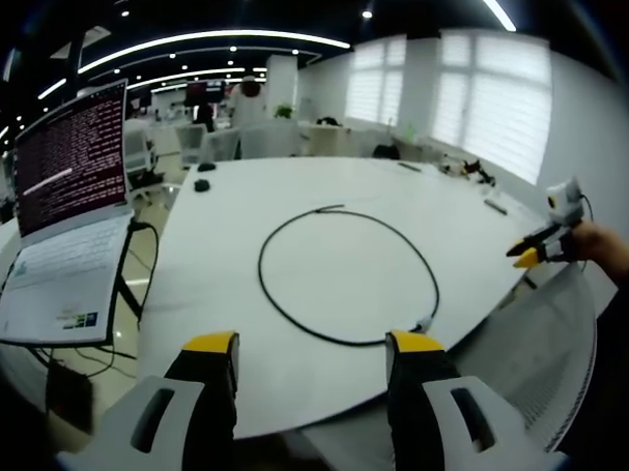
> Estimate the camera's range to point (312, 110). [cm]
The camera sees point (312, 110) at a depth of 467 cm.
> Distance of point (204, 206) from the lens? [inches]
From the viewpoint of this photo, point (204, 206) is 25 in away.
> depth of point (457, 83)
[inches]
Measured from the camera, point (457, 83) is 68 in away.
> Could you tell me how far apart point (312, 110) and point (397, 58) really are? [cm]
A string stretched from point (312, 110) to point (397, 58) would measure 266 cm.
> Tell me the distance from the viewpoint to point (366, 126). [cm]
The depth of point (366, 126) is 332 cm.
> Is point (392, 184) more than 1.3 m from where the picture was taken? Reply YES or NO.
NO.
